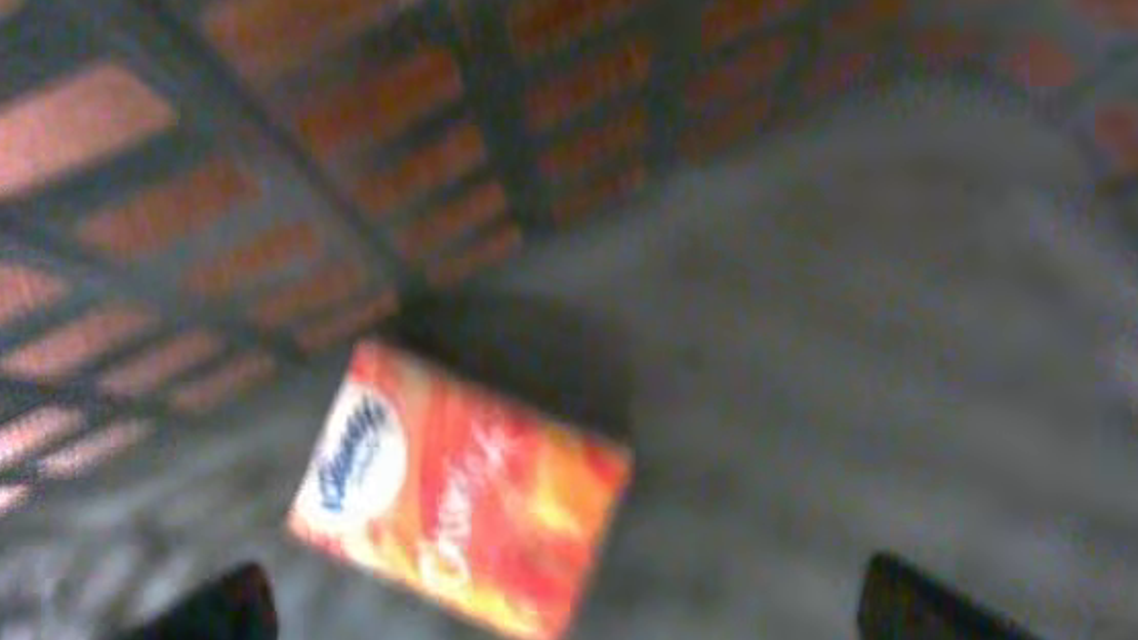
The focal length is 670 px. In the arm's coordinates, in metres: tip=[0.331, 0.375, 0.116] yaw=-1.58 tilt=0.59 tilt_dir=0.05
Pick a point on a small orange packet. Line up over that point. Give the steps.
Small orange packet: at (458, 493)
Going straight down, the gripper lands at: (580, 535)
Offset right in the picture ≈ -0.030 m
Offset up in the picture ≈ 0.010 m
Picture right, in the arm's axes = (cos(yaw), sin(yaw)) = (cos(-1.58), sin(-1.58)) = (-0.009, -1.000)
Picture up, in the arm's axes = (-sin(yaw), cos(yaw)) = (1.000, -0.009)
Move = offset right × picture right + offset up × picture up = -0.030 × (-0.009, -1.000) + 0.010 × (1.000, -0.009) = (0.010, 0.030) m
Target = tip + move = (0.331, 0.375) + (0.010, 0.030) = (0.341, 0.405) m
Length of the move = √(0.010² + 0.030²) = 0.032 m
Already lined up (within 0.02 m)? 0.032 ≥ 0.02, so no
